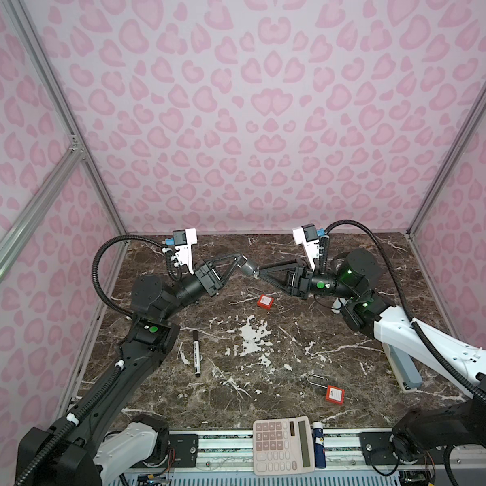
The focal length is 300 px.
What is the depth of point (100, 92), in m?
0.86
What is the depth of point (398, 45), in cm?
78.7
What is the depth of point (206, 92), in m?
0.87
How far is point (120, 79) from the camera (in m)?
0.84
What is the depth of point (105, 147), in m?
0.98
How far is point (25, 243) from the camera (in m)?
0.70
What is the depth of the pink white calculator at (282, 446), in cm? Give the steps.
True size ≈ 14.7 cm
Edge pixels: (252, 448), (312, 443)
Size in pixels = √((312 - 252)² + (448 - 443)²) = 60 px
Distance = focal length · true size / size in pixels = 300 · 14.7 / 60 = 73.5 cm
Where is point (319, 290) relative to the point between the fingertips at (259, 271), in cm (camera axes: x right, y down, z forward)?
12.2, 3.8, -1.9
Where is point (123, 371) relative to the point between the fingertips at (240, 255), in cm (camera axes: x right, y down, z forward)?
-18.6, 19.2, -14.6
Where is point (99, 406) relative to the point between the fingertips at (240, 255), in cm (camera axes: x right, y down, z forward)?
-20.0, 22.4, -19.6
